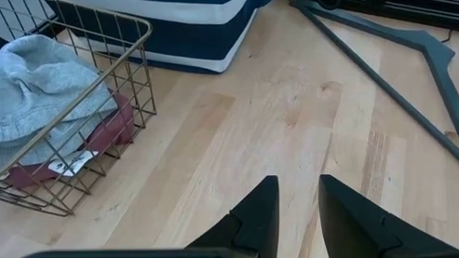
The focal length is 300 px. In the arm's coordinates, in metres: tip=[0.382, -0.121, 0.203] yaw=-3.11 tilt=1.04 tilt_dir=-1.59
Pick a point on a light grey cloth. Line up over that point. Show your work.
Light grey cloth: at (29, 93)
Spot straight below the gripper: below the picture
Gap right in the picture ≈ -0.238 m
Gap up in the picture ≈ 0.164 m
Picture right, in the arm's axes = (cos(yaw), sin(yaw)) = (cos(-3.11), sin(-3.11)) = (-1.000, -0.032)
Picture up, in the arm's axes = (-sin(yaw), cos(yaw)) = (0.032, -1.000)
Move = gap right · picture right + gap up · picture up = -0.238 · (-1.000, -0.032) + 0.164 · (0.032, -1.000) = (0.243, -0.156) m
Target = tip + move = (0.382, -0.121) + (0.243, -0.156) = (0.625, -0.277) m
Distance to move = √(0.243² + (-0.156)²) = 0.289 m
Lined up to begin with (within 0.02 m)? 0.289 ≥ 0.02, so no
